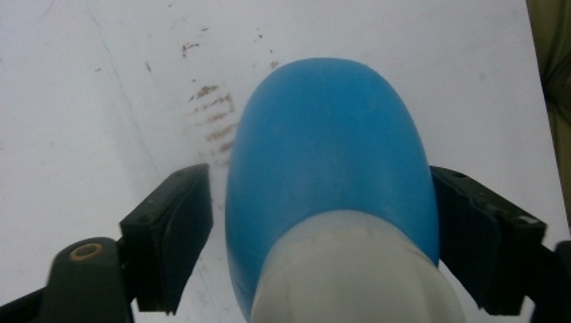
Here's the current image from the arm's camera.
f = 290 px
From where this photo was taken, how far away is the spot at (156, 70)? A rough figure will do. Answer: 22 cm
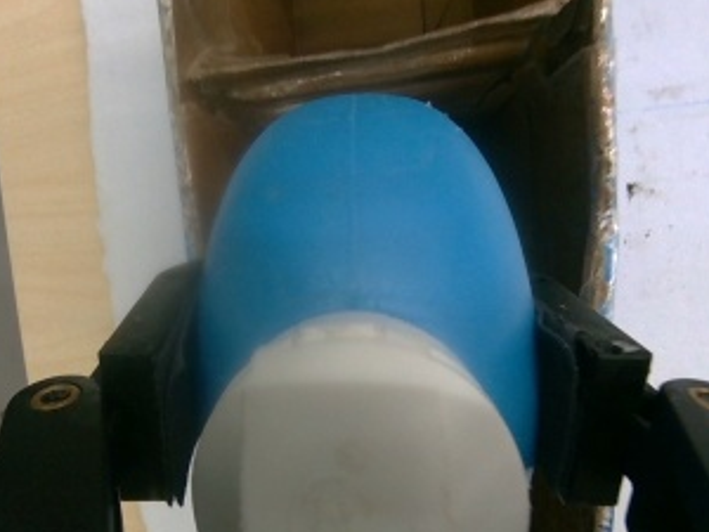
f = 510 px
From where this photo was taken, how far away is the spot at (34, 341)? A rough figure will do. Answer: 34 cm
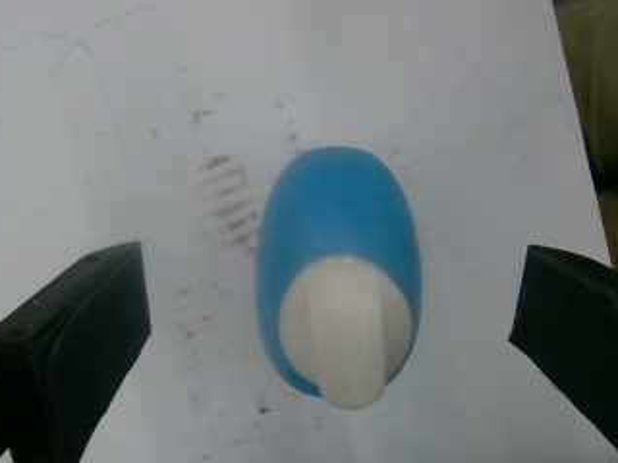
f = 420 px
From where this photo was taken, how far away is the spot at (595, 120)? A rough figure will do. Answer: 41 cm
